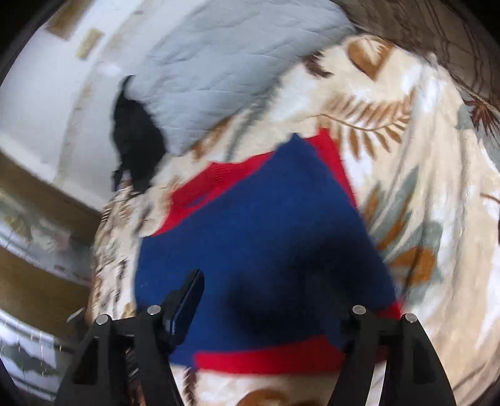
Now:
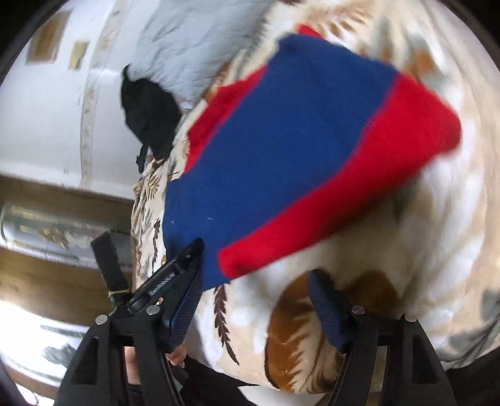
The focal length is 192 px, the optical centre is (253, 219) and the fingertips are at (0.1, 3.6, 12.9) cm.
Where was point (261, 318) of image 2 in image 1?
[229, 402]
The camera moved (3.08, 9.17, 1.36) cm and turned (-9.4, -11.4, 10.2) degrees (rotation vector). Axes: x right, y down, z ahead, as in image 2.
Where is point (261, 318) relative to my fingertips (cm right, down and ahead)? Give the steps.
In image 1: (229, 402)
Lens distortion: large, but it has little effect on this depth
With the camera's turn undone = (229, 402) rotated by (9.4, 11.4, -10.2) degrees = (294, 349)
Shift in x = 294 − 261 = 33 px
Pixels from centre = 294 − 253 = 41 px
Depth = (focal length × move right − pixels from centre × move ahead) ÷ shift = (192 × 3.08 − 41 × 1.36) ÷ 33 = (591.36 − 55.76) ÷ 33 = 535.6 ÷ 33 = 16.2 cm
Right of the camera ≈ 0.7 cm
Down from the camera ≈ 9.2 cm
Offset = (right, down, depth) − fingertips = (0.7, 9.2, 16.2) − (0.1, 3.6, 12.9) = (0.6, 5.6, 3.3) cm
Between the fingers? no
